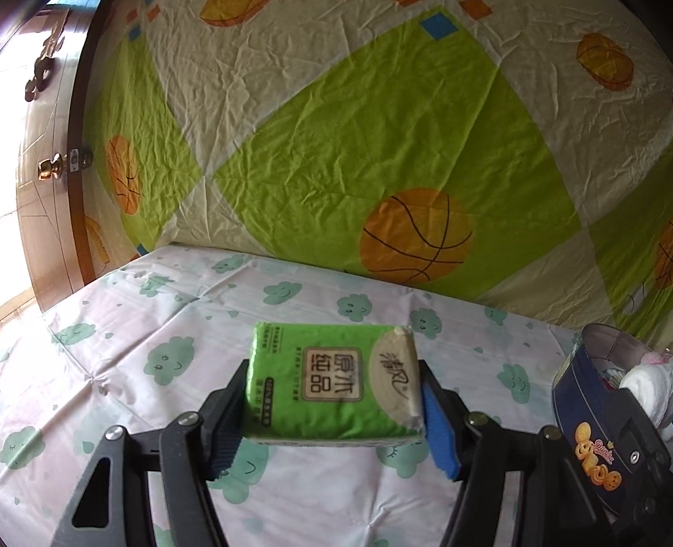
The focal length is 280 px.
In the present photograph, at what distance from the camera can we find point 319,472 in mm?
140

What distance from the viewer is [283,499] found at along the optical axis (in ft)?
0.39

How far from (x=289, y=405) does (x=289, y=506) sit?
0.307 ft

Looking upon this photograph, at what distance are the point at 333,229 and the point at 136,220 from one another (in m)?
0.42

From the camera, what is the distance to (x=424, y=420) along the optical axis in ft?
0.28

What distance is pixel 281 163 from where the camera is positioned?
1.112 feet

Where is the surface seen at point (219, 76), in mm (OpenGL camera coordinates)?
(-168, 296, -299)

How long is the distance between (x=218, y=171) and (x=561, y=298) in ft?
1.90

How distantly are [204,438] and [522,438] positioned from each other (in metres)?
0.10

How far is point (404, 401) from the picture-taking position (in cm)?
8.7

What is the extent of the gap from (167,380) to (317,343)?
170 mm

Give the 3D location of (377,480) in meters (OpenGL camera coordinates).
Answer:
(0.027, -0.131, -0.137)

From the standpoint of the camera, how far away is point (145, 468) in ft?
0.17

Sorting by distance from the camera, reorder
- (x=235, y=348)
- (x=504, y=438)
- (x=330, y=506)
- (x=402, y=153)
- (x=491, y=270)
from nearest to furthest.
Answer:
(x=504, y=438) → (x=330, y=506) → (x=235, y=348) → (x=402, y=153) → (x=491, y=270)

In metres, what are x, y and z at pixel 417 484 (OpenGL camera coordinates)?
(0.054, -0.136, -0.134)

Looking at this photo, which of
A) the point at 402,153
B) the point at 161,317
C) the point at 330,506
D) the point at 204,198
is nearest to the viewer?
the point at 330,506

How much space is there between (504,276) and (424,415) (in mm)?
343

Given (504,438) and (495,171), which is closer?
(504,438)

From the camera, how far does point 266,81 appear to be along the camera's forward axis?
11.57 inches

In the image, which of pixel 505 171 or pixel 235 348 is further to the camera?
pixel 505 171

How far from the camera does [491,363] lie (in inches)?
10.14

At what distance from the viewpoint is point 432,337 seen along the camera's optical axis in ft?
0.97

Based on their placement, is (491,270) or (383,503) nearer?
(383,503)
